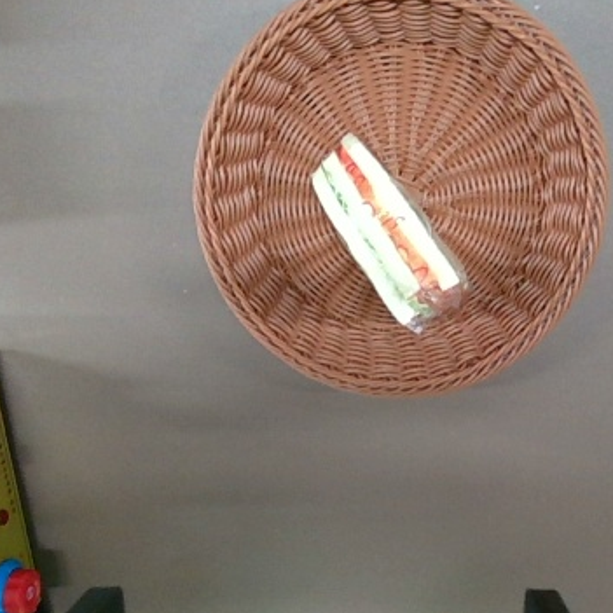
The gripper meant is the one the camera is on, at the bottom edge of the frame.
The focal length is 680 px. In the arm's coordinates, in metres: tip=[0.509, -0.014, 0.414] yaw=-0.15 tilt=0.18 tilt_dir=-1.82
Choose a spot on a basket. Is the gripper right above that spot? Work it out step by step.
Basket: at (271, 304)
Going straight down, the gripper lands at: (369, 280)
Gap right in the picture ≈ -0.077 m
Gap up in the picture ≈ -0.016 m
Picture right, in the arm's axes = (cos(yaw), sin(yaw)) = (cos(-0.15), sin(-0.15)) = (0.989, -0.149)
Picture up, in the arm's axes = (-sin(yaw), cos(yaw)) = (0.149, 0.989)
Move = gap right × picture right + gap up × picture up = -0.077 × (0.989, -0.149) + (-0.016) × (0.149, 0.989) = (-0.079, -0.004) m
Goal = tip + move = (0.509, -0.014) + (-0.079, -0.004) = (0.430, -0.018) m
Length of the move = √((-0.079)² + (-0.004)²) = 0.079 m
Lined up (within 0.02 m)? 0.079 ≥ 0.02, so no
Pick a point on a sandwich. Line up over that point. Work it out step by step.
Sandwich: at (392, 234)
Going straight down, the gripper lands at: (369, 280)
Gap right in the picture ≈ 0.017 m
Gap up in the picture ≈ 0.046 m
Picture right, in the arm's axes = (cos(yaw), sin(yaw)) = (cos(-0.15), sin(-0.15)) = (0.989, -0.149)
Picture up, in the arm's axes = (-sin(yaw), cos(yaw)) = (0.149, 0.989)
Move = gap right × picture right + gap up × picture up = 0.017 × (0.989, -0.149) + 0.046 × (0.149, 0.989) = (0.024, 0.043) m
Goal = tip + move = (0.509, -0.014) + (0.024, 0.043) = (0.533, 0.029) m
Length of the move = √(0.024² + 0.043²) = 0.049 m
Lined up to begin with (within 0.02 m)? 0.049 ≥ 0.02, so no
